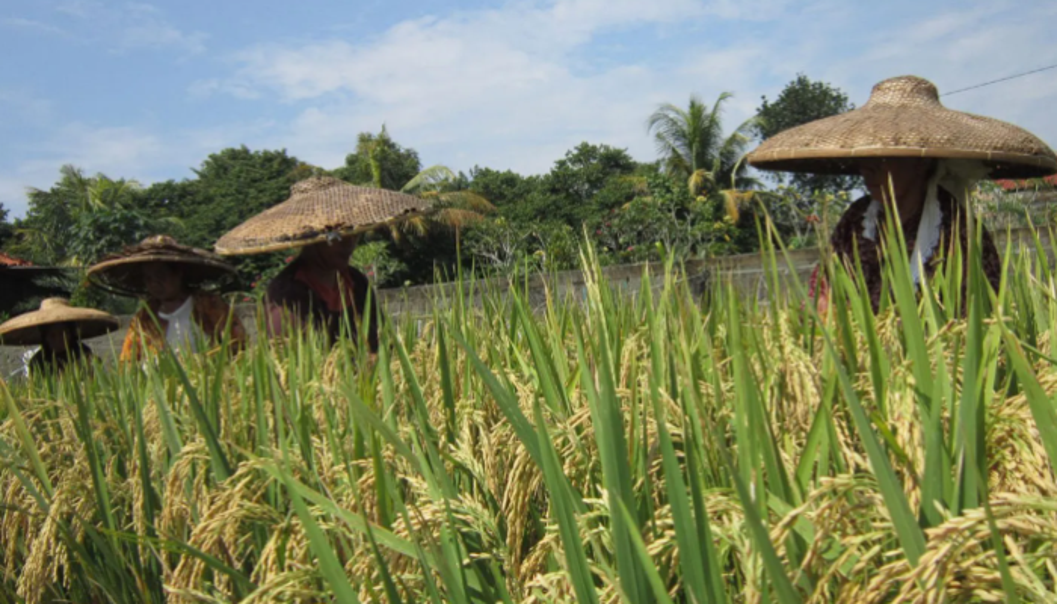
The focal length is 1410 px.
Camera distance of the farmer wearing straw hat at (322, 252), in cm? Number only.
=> 385.4
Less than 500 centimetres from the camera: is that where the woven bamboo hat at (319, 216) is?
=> Yes
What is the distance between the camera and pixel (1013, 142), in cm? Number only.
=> 290.9
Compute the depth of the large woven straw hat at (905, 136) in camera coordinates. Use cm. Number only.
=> 286.9
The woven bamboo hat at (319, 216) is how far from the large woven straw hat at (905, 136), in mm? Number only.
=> 1642
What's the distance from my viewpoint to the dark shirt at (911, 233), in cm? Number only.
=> 294.8
